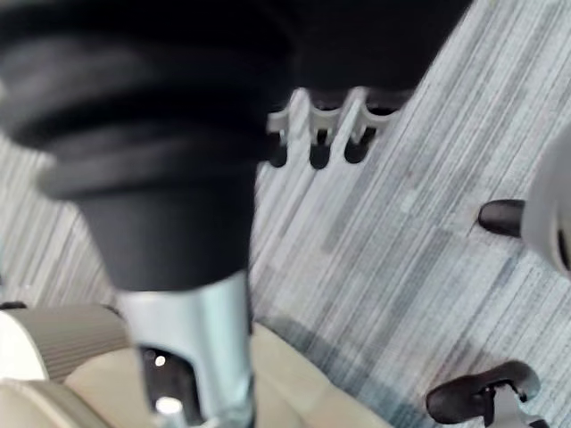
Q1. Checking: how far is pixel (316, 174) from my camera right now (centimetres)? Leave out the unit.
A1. 70.8

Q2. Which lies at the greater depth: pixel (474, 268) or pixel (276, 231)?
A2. pixel (276, 231)

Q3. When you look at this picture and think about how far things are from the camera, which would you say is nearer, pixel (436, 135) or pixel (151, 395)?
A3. pixel (151, 395)

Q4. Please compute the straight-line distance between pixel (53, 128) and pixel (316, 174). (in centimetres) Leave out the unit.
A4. 68.8

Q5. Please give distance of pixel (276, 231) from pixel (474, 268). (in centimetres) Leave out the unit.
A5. 44.8

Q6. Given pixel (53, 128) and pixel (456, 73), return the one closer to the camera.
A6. pixel (53, 128)

